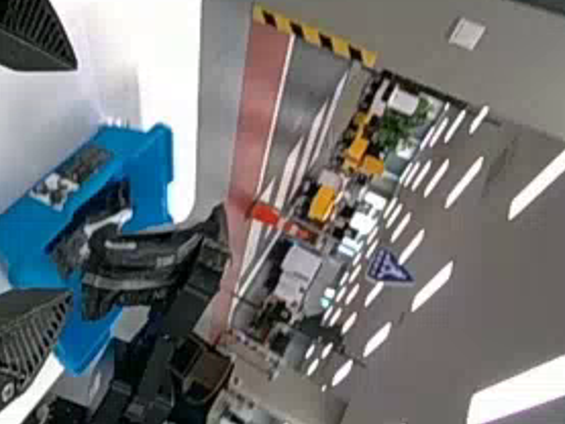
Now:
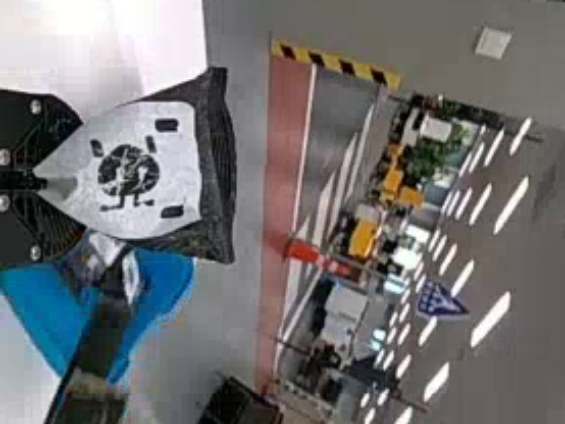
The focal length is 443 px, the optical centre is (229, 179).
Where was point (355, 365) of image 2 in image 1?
[304, 321]
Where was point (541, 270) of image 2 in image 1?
[482, 245]
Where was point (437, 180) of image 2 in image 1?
[399, 151]
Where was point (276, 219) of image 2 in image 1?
[243, 178]
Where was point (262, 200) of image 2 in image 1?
[230, 162]
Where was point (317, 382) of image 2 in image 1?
[267, 334]
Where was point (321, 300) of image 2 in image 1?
[278, 259]
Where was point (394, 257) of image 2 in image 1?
[351, 222]
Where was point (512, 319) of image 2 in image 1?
[452, 288]
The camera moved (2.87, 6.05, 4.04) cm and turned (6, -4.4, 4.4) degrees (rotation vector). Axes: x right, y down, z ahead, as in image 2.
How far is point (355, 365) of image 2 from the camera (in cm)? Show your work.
Match in image 1: (304, 321)
Lens distortion: small
With the camera's turn undone = (304, 321) rotated by (-6, 4.4, -4.4) degrees = (357, 369)
Shift in y = 369 − 365 = 4 px, too small to triangulate
Estimated depth ≈ 759.5 cm
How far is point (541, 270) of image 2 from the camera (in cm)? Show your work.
Match in image 1: (482, 245)
Lens distortion: small
With the camera's turn undone = (482, 245) rotated by (-6, 4.4, -4.4) degrees = (542, 275)
Shift in y = 275 − 270 = 5 px, too small to triangulate
Estimated depth ≈ 479.0 cm
